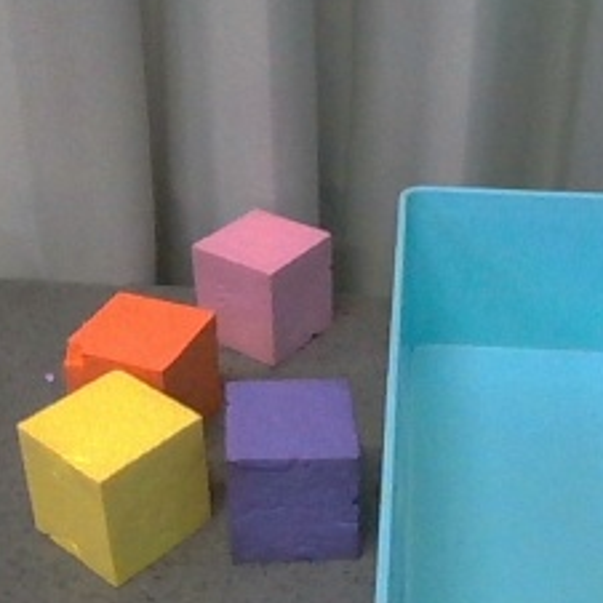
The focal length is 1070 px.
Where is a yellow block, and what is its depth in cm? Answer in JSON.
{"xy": [116, 462], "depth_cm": 44.7}
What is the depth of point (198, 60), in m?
0.658
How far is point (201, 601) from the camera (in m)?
0.465
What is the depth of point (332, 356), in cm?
64.2
